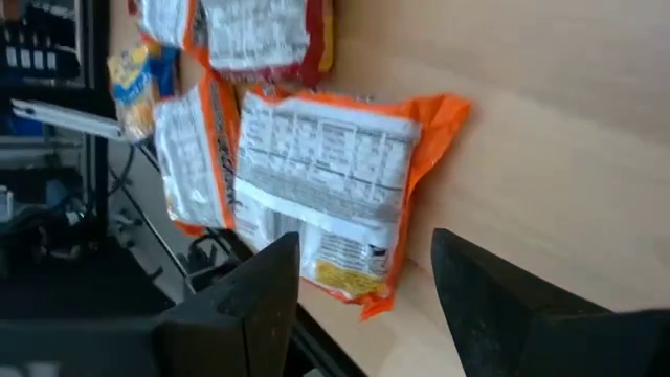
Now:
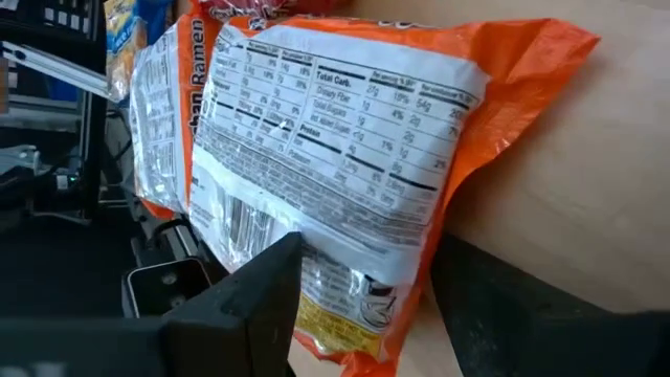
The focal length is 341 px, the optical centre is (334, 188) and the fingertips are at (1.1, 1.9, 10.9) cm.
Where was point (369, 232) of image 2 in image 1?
[369, 219]
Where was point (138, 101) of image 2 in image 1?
[168, 146]
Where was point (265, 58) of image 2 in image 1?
[285, 119]
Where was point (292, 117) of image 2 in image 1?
[309, 156]
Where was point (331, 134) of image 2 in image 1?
[336, 165]
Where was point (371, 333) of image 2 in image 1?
[377, 279]
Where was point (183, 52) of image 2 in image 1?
[206, 108]
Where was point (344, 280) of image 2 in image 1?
[357, 250]
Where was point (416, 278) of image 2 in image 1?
[398, 241]
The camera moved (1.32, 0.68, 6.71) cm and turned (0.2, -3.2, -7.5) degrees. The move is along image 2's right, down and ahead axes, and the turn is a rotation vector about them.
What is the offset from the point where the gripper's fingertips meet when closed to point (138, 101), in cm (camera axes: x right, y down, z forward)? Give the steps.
Match in image 1: (168, 146)
Lens distortion: small
Without the rotation = (168, 146) rotated by (-0.2, 3.2, 7.5) degrees = (198, 129)
Parallax in x = 198 - 138 = 60 px
Pixels from centre = 198 - 334 = -136 px
Depth = (focal length × move right - pixels from centre × move ahead) / parallax = (341 × 1.32 - (-136) × 6.71) / 60 = (450.12 - (-912.56)) / 60 = 1362.68 / 60 = 22.7 cm
Right of the camera ≈ -13.2 cm
Down from the camera ≈ -5.9 cm
Offset = (right, down, depth) - fingertips = (-13.2, -5.9, 22.7) - (1.1, 1.9, 10.9) = (-14.3, -7.8, 11.8) cm
If I closed now, would that point be between the fingertips? no
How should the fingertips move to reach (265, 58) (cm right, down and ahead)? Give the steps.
Match in image 1: (285, 119)
Lens distortion: small
Without the rotation = (285, 119) rotated by (-0.2, 3.2, 7.5) degrees = (314, 116)
Parallax in y = 116 - 58 = 58 px
Pixels from centre = 116 - 188 = -72 px
Depth = (focal length × move down - pixels from centre × move ahead) / parallax = (341 × 0.68 - (-72) × 6.71) / 58 = (231.88 - (-483.12)) / 58 = 715 / 58 = 12.3 cm
Right of the camera = (x - centre x) × depth / focal length = (265 - 334) × 12.3 / 341 = -2.5 cm
Down from the camera = (y - centre y) × depth / focal length = (58 - 188) × 12.3 / 341 = -4.7 cm
Offset = (right, down, depth) - fingertips = (-2.5, -4.7, 12.3) - (1.1, 1.9, 10.9) = (-3.6, -6.6, 1.4) cm
If I closed now, would that point be between the fingertips? no
